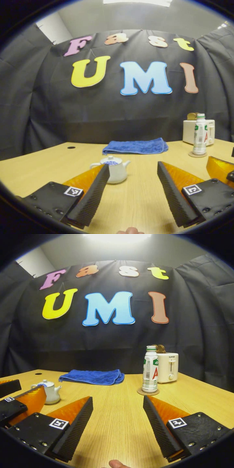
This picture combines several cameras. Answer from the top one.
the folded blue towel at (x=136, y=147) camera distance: 53cm
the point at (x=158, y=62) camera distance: 71cm
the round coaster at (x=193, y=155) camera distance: 34cm
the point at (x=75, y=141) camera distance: 77cm
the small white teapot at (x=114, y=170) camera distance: 25cm
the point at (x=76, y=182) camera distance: 8cm
